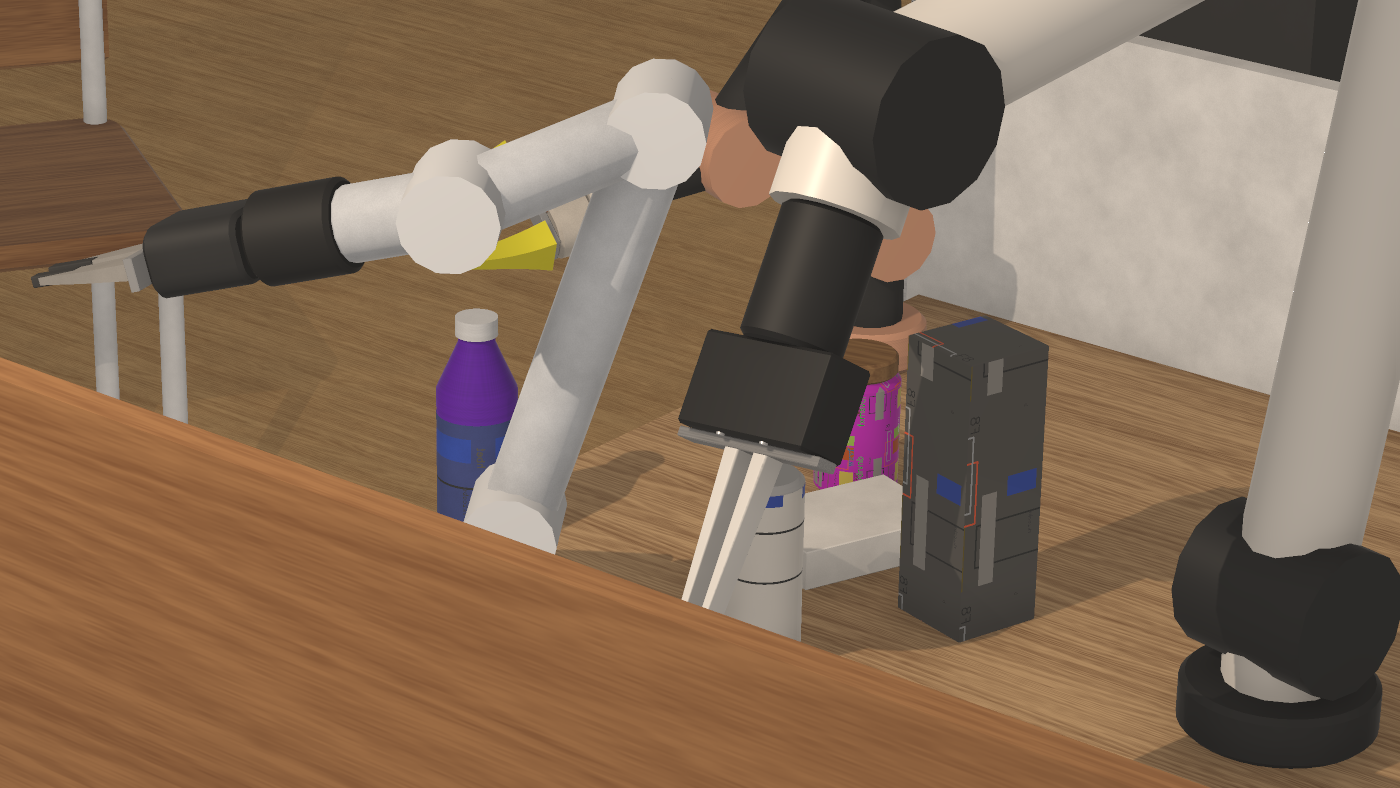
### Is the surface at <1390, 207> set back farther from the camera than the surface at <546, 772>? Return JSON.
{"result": true}

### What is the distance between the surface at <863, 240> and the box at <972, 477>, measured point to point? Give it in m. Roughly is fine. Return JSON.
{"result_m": 0.5}

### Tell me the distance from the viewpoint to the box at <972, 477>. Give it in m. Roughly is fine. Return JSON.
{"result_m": 2.6}

